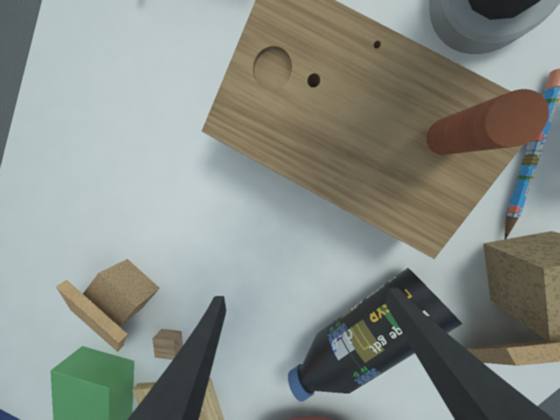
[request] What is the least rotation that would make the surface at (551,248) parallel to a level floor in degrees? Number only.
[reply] 90
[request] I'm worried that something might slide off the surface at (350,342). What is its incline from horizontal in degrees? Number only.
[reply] 47
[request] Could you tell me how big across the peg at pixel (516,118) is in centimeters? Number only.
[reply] 2.6
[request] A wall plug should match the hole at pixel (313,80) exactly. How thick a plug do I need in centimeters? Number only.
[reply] 1.0
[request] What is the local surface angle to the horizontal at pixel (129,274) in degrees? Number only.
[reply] 90
